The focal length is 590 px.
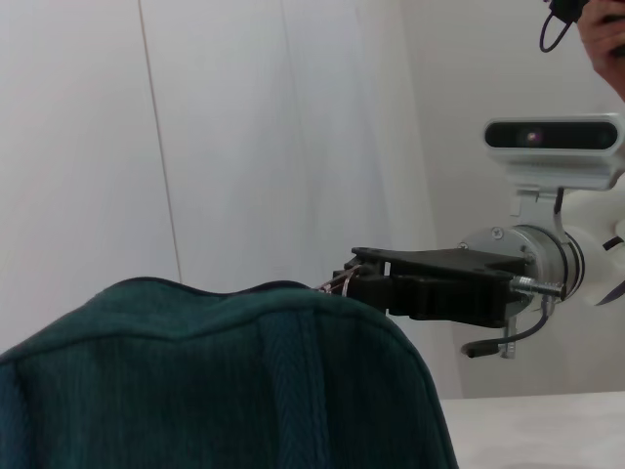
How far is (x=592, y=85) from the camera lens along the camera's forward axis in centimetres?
146.8

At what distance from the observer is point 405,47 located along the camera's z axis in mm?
1626

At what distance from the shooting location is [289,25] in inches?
40.30

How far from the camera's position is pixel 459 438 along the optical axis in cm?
71.2

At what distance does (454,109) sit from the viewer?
1603 mm

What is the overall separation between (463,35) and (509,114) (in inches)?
9.70

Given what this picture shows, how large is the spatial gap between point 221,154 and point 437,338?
919 mm

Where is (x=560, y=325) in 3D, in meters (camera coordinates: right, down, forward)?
(0.640, 0.224, 1.513)

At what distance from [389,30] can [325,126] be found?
1.828 feet

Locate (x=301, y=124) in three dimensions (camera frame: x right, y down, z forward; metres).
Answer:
(-0.008, -0.191, 1.009)

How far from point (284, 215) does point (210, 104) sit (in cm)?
21.2

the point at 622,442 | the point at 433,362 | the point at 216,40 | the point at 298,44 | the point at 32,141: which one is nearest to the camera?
the point at 32,141

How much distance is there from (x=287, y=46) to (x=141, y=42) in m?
0.370

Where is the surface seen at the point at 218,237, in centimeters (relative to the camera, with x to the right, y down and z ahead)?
(-11.2, 0.1, 76.1)

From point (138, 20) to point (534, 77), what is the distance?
1.141 m

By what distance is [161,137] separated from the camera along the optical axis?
27.35 inches

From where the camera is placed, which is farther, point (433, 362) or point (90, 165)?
point (433, 362)

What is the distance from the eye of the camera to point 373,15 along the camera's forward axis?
4.672 feet

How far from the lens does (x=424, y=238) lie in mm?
1526

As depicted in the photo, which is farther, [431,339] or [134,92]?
[431,339]

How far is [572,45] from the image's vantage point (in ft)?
4.858

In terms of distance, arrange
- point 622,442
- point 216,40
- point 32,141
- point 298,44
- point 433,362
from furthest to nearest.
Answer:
point 433,362
point 298,44
point 216,40
point 622,442
point 32,141

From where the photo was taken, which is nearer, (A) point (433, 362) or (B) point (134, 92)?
(B) point (134, 92)
